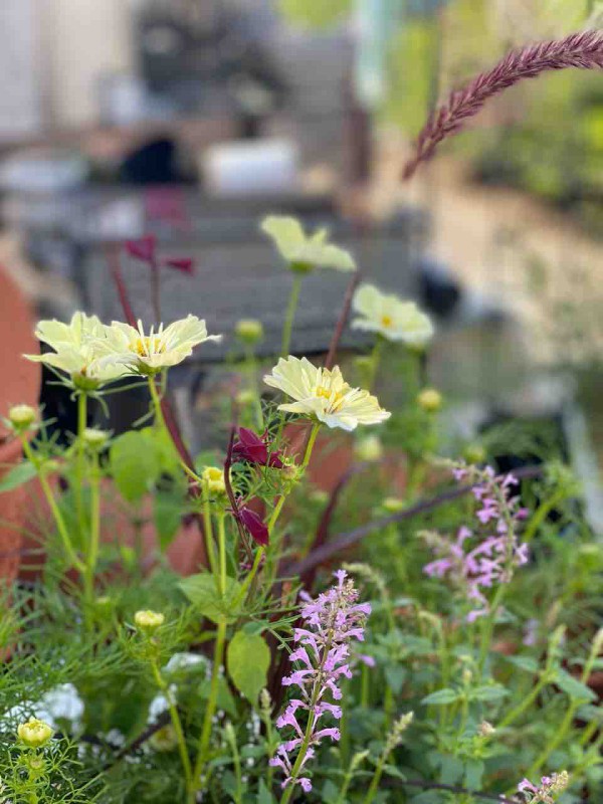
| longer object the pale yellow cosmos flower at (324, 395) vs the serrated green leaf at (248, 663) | pale yellow cosmos flower |
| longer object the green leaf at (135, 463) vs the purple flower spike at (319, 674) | purple flower spike |
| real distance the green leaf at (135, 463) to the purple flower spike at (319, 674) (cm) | 25.1 |
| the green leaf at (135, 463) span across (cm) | 2.9 |
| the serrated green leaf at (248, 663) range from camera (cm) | 82.0 |
